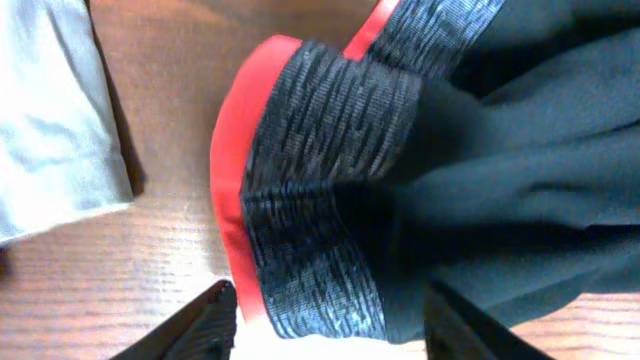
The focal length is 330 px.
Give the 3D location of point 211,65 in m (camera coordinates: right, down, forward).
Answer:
(-0.048, -0.050, 0.139)

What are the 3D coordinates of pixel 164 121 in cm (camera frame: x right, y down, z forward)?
(-6.7, -2.5, 13.7)

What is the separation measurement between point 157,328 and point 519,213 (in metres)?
0.147

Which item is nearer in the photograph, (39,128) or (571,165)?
(39,128)

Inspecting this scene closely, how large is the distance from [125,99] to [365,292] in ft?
0.405

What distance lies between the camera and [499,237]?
14.0 centimetres

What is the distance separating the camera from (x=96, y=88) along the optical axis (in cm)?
12.4

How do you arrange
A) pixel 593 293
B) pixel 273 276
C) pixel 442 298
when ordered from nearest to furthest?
pixel 442 298
pixel 273 276
pixel 593 293

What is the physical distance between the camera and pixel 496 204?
0.469ft

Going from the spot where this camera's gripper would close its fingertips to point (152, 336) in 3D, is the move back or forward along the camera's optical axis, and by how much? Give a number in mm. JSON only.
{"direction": "back", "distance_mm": 34}

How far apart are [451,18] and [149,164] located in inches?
5.77

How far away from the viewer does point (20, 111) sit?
115mm

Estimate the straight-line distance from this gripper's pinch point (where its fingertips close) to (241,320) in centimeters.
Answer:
6.7

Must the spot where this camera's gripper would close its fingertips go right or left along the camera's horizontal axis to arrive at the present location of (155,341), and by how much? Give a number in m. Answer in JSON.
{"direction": "left", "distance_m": 0.030}

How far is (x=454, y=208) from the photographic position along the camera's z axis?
139 millimetres

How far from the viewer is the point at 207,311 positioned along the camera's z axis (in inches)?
2.85

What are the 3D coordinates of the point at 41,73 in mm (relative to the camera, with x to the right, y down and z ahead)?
(-102, -39, 116)

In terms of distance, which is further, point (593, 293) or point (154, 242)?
point (593, 293)

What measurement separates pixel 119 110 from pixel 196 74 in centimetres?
3.5

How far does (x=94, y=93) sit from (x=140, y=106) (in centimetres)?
1.7

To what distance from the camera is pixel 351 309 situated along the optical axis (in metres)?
0.111

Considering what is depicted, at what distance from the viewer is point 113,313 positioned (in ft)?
0.453

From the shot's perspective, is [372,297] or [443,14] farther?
[443,14]

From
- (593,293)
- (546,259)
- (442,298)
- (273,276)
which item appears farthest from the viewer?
(593,293)

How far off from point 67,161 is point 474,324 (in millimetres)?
138

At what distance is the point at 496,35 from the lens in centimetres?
14.6

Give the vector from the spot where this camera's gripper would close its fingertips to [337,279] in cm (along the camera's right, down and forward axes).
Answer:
(0.6, 0.0, 1.6)
